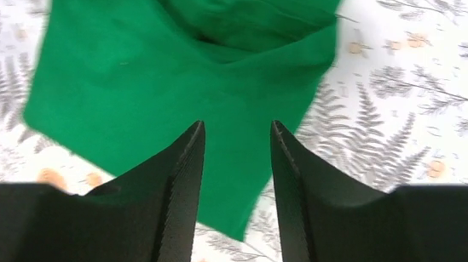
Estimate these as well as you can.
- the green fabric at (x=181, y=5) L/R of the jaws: left
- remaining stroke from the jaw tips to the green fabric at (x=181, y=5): 13 cm
